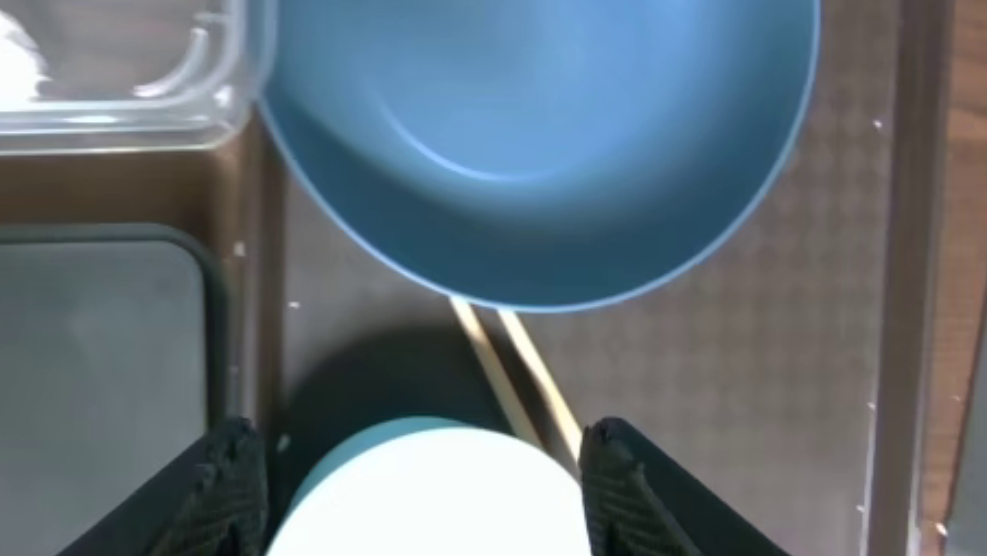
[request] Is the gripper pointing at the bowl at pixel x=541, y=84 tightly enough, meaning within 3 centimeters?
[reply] no
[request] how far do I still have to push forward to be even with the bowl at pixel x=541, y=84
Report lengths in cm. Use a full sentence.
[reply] The forward offset of the bowl at pixel x=541, y=84 from the gripper's fingertips along the gripper's pointing direction is 19.9 centimeters.
